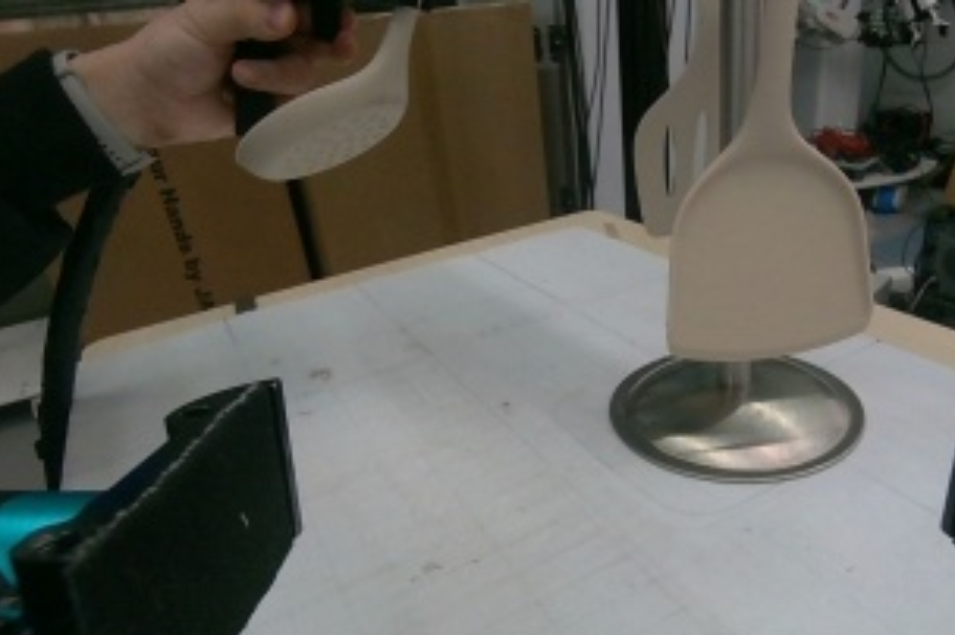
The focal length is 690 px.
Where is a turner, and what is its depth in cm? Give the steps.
Pixel: (340, 117)
Opposite edges: (261, 178), (408, 60)
Size in the image = sqrt((408 - 261)^2 + (178 - 60)^2) = 189 px
Real size: about 10.8 cm
Distance = focal length * real size / size in the image = 690 * 10.8 / 189 = 39.4 cm
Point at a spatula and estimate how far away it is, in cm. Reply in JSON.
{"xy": [771, 256], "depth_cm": 31.4}
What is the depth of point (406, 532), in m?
0.345
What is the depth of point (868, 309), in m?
0.321
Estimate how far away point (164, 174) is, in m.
1.730
